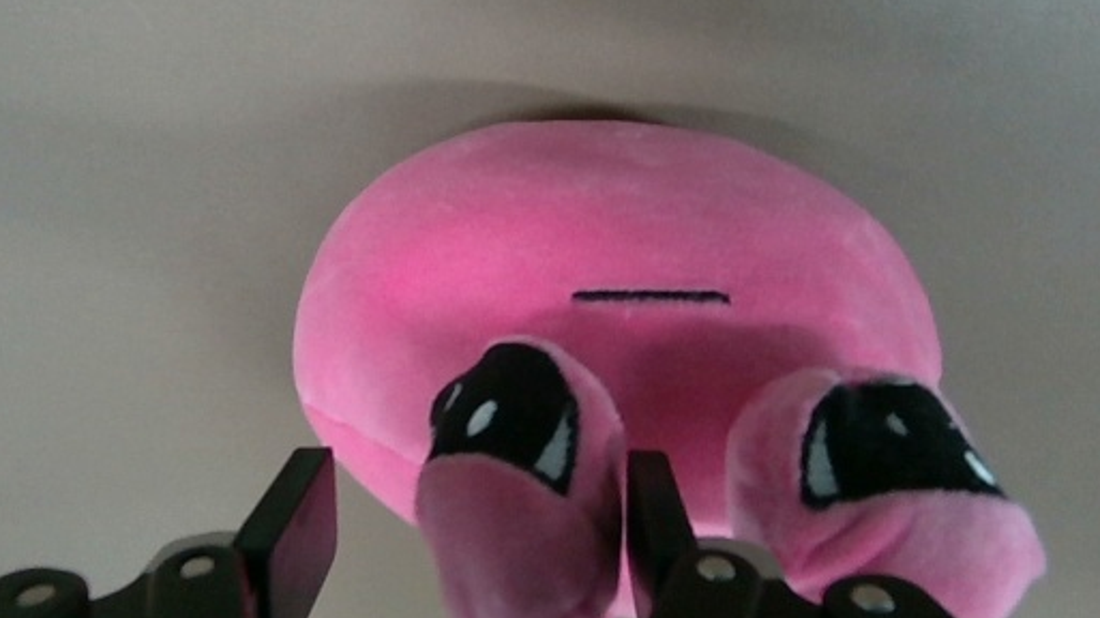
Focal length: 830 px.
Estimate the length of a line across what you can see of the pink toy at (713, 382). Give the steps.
Physical size ~ 17.2 cm
Opposite edges: (320, 434), (937, 354)
Size in the image = sqrt((937 - 320)**2 + (434 - 354)**2) = 622 px
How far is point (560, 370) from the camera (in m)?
0.17
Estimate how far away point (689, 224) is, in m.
0.20
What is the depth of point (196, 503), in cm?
35.5
